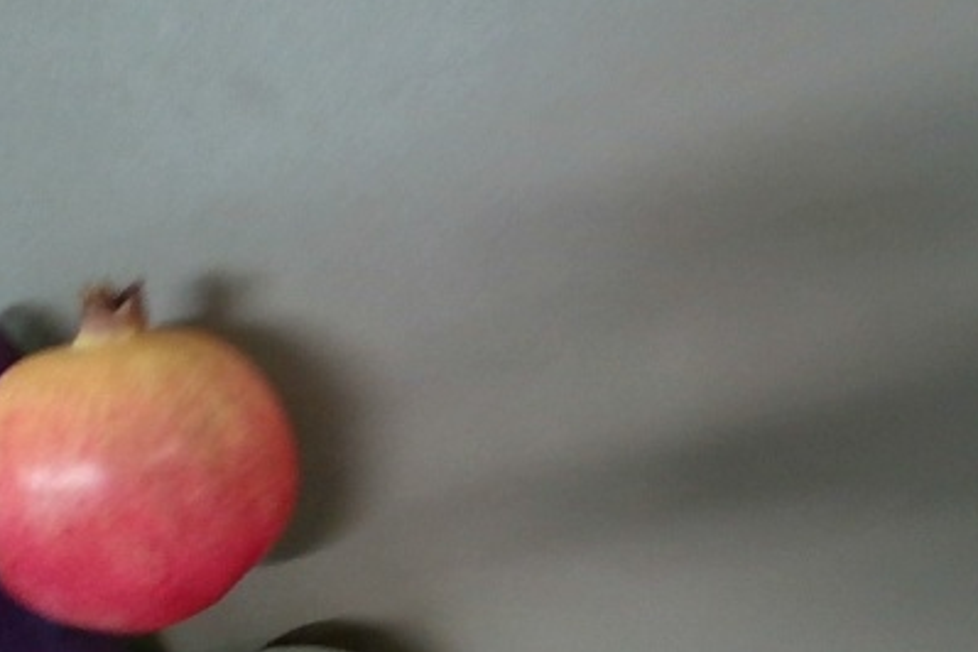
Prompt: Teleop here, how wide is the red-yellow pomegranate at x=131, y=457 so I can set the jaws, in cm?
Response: 7.4 centimeters

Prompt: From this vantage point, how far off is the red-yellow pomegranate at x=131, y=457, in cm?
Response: 20.4 centimeters

